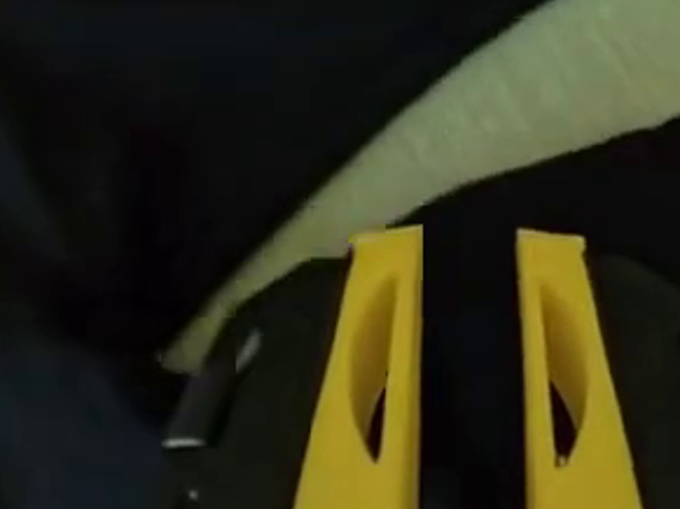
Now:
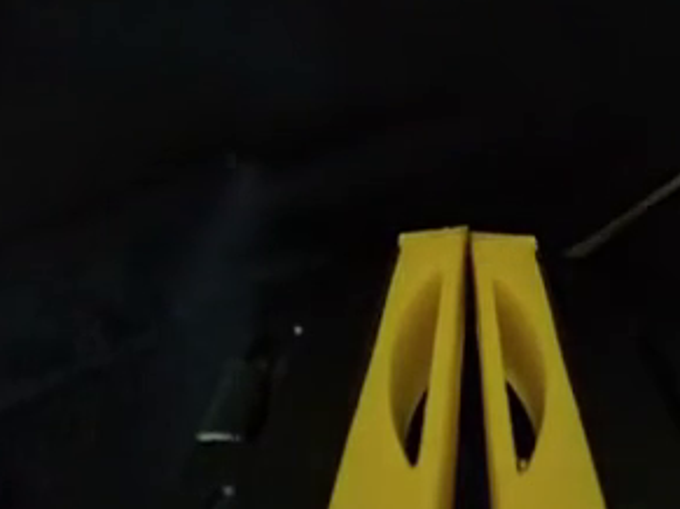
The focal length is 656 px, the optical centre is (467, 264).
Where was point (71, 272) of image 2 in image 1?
out of view
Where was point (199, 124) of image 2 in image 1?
out of view
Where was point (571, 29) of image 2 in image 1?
[280, 114]
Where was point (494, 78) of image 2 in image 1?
[210, 162]
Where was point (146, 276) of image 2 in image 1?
out of view
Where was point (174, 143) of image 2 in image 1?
out of view
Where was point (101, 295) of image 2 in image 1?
out of view
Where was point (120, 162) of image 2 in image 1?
out of view
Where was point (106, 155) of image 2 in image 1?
out of view
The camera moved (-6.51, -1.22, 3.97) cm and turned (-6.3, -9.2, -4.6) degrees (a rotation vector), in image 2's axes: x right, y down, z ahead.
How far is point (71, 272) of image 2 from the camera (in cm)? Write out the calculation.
Match in image 1: out of view, so can't triangulate
Depth by eye ≈ 16.7 cm
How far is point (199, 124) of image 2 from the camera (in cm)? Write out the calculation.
Match in image 1: out of view, so can't triangulate
Depth by eye ≈ 18.2 cm
